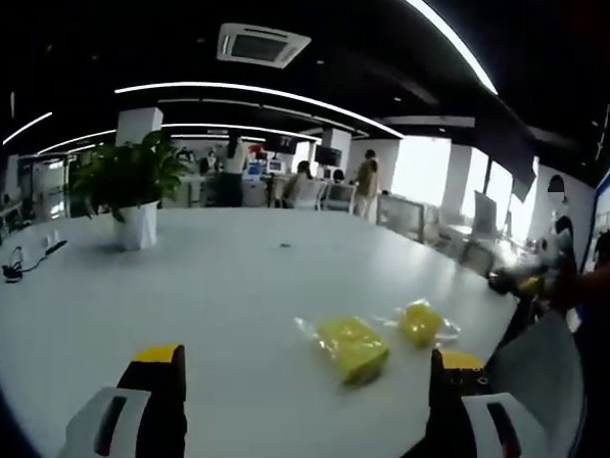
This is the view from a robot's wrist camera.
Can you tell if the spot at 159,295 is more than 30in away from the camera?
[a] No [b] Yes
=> [a] No
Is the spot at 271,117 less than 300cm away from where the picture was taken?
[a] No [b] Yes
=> [a] No
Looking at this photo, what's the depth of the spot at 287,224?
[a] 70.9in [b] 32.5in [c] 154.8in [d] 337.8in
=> [b] 32.5in
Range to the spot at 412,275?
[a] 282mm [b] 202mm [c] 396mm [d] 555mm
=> [d] 555mm
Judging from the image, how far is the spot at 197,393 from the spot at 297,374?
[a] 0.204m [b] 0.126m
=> [b] 0.126m
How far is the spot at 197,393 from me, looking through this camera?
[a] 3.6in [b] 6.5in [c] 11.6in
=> [b] 6.5in
